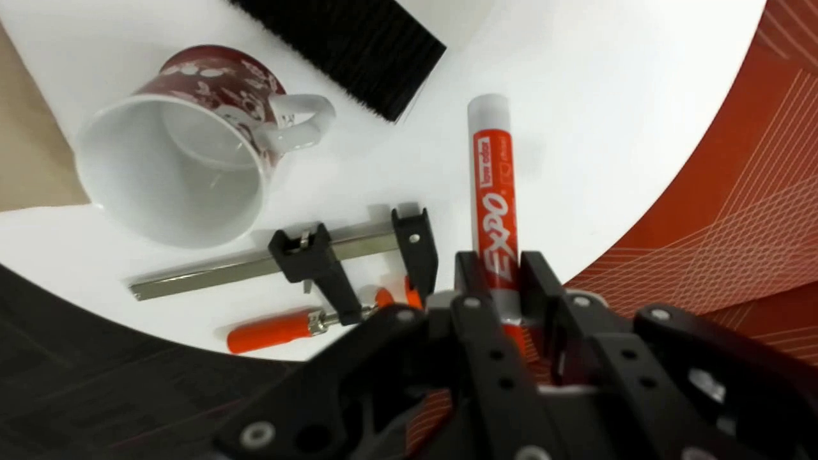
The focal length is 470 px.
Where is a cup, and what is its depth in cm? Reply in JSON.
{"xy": [180, 149], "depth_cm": 31.8}
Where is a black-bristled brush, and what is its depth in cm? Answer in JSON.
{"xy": [359, 37], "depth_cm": 27.4}
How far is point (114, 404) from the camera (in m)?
1.754
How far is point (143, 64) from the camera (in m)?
0.291
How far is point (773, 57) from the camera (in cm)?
56.7
